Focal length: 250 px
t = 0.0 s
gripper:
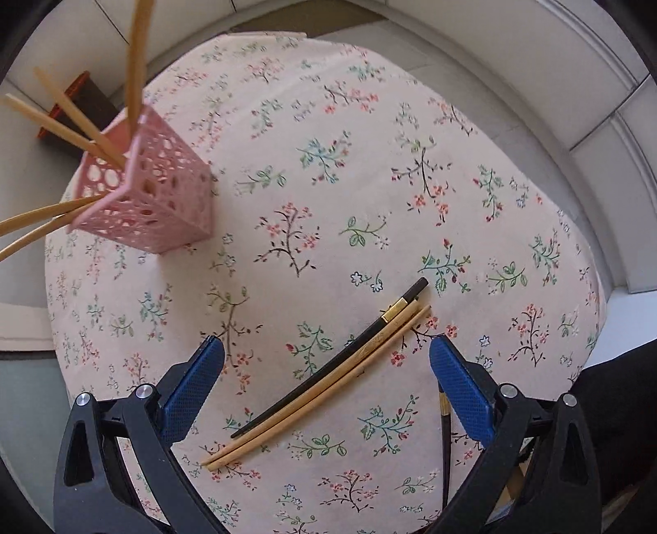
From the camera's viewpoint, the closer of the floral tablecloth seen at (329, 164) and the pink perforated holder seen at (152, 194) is the pink perforated holder.
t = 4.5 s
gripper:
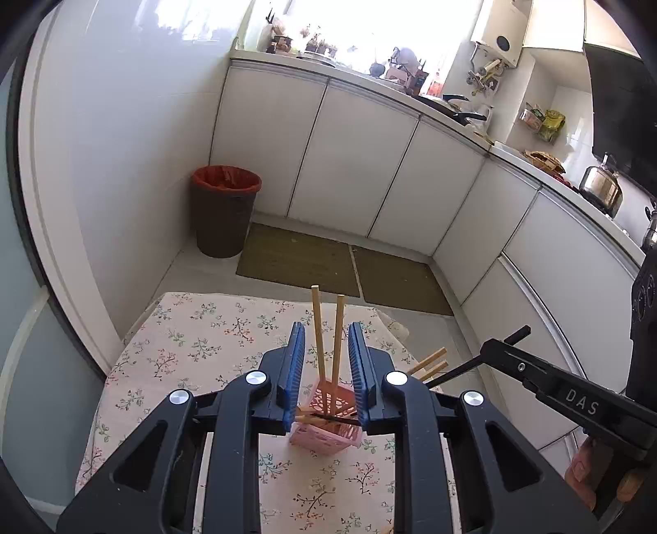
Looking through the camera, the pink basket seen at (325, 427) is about 26.7 cm away.
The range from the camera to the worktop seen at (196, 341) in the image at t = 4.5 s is 37.5 cm.
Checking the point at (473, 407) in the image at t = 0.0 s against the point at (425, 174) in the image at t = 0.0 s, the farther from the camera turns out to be the point at (425, 174) in the image at t = 0.0 s.
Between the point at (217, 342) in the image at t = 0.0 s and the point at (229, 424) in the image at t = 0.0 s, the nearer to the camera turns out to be the point at (217, 342) in the image at t = 0.0 s.
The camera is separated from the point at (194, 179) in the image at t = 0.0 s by 17.0 cm.
